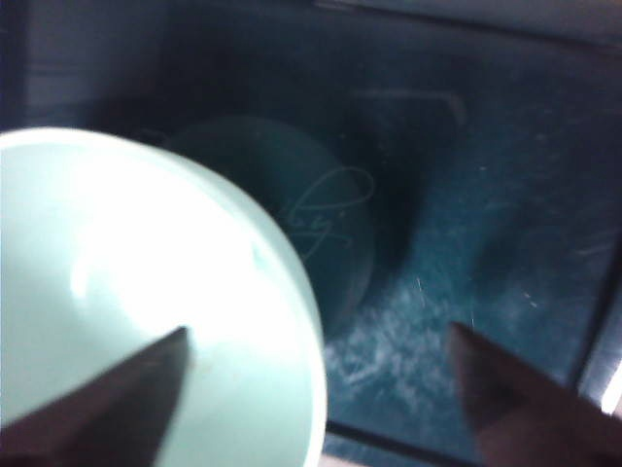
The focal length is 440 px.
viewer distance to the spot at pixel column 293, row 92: 139 millimeters.
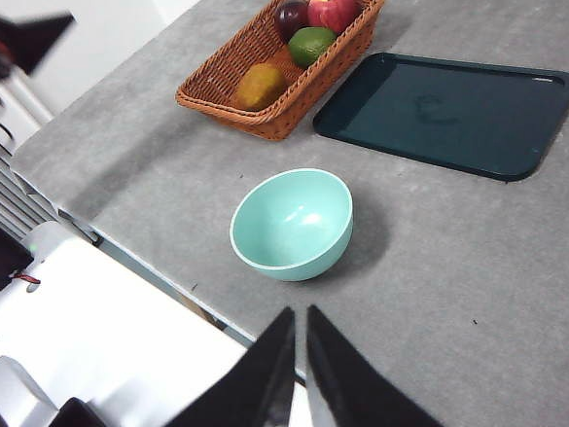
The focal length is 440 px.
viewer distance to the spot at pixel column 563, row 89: 456 millimeters.
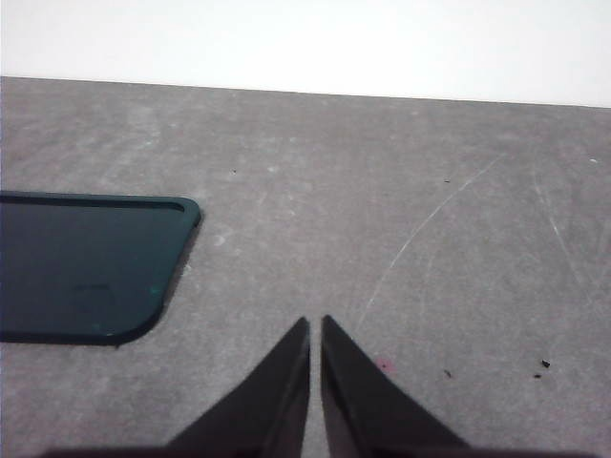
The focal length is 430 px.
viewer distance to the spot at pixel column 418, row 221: 390 millimeters.
